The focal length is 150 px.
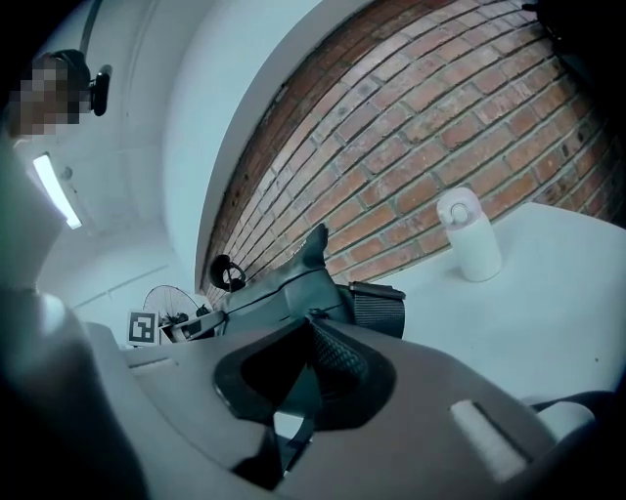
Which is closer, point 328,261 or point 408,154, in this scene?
point 408,154

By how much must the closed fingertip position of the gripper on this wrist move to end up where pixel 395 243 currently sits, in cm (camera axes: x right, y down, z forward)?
(22.0, -6.8, 24.7)

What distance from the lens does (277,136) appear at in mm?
435

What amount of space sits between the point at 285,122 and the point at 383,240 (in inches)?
19.38

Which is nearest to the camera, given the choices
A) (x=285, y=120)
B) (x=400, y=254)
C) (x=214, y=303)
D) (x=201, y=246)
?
(x=400, y=254)

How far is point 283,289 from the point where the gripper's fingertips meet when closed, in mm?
54

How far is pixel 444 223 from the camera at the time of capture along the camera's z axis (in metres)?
0.170

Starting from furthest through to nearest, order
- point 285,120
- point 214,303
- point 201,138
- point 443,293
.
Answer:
point 214,303 > point 201,138 > point 285,120 > point 443,293

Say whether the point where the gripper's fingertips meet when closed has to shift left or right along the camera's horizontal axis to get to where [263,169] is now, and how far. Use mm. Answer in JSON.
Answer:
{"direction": "left", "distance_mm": 186}

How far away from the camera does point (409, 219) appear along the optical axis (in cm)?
31.7

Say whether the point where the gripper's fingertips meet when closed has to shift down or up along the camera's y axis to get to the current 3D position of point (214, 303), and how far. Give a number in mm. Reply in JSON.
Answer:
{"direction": "down", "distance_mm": 723}

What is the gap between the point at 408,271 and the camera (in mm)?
351

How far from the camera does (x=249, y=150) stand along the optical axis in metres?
0.525

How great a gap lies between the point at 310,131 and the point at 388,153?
0.785 feet

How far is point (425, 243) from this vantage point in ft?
1.016

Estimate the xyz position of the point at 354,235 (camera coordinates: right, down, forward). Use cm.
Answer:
(11.8, -3.9, 41.1)

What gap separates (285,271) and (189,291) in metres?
2.873

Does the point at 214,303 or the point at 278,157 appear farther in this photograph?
the point at 214,303

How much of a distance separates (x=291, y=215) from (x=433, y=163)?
0.441 metres

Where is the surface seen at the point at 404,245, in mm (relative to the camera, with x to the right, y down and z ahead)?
(232, -10, 342)

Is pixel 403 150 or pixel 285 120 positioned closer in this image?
pixel 403 150

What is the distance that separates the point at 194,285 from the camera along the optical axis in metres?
1.727

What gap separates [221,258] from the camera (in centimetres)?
64.7

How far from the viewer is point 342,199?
1.300ft

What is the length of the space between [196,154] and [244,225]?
43.0cm

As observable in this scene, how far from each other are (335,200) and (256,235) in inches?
17.13

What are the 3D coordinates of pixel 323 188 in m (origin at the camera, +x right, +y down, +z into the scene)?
(0.029, -0.179, 0.417)
